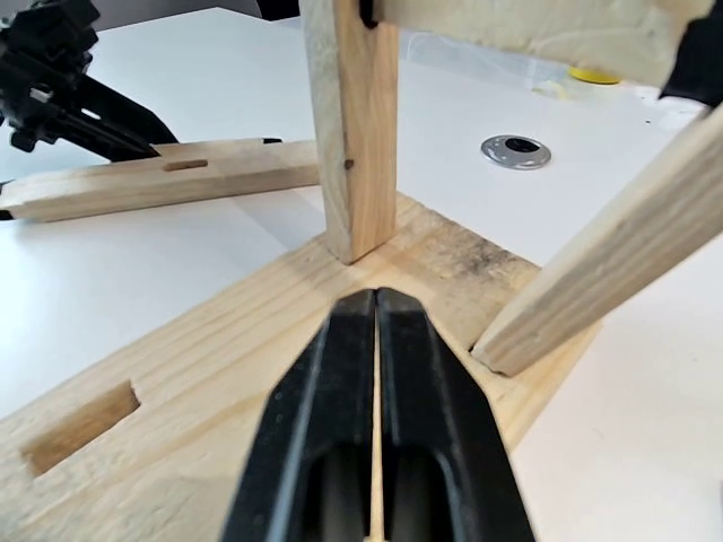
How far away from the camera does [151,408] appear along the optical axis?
0.416 feet

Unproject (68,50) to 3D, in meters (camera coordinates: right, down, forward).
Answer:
(-0.194, -0.155, 0.218)

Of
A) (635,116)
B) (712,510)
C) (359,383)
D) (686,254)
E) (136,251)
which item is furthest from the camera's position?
(635,116)

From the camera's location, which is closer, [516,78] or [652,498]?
[652,498]

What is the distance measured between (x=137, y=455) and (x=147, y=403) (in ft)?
0.060

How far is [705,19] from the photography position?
6.5 cm

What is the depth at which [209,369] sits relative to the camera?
13.7cm

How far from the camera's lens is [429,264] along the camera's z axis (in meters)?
0.176

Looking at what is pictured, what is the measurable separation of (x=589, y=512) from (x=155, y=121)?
1.206 feet

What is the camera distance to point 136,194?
0.241 meters

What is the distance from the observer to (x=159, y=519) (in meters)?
0.104

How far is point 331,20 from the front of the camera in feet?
0.384

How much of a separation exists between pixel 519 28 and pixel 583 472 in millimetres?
152

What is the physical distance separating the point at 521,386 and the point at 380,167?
11.1 cm

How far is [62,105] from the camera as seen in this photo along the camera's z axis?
0.234 meters

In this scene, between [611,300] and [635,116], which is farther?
[635,116]

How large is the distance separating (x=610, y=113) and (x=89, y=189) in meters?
0.482

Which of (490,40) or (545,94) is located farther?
(545,94)

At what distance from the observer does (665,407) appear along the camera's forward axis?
0.146m

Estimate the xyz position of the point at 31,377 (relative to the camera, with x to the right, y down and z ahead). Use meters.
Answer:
(-0.160, 0.043, 0.162)

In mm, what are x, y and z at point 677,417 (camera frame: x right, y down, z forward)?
(131, 54, 143)

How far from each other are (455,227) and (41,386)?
0.222 meters

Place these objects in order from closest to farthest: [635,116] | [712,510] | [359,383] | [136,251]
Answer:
[359,383] → [712,510] → [136,251] → [635,116]
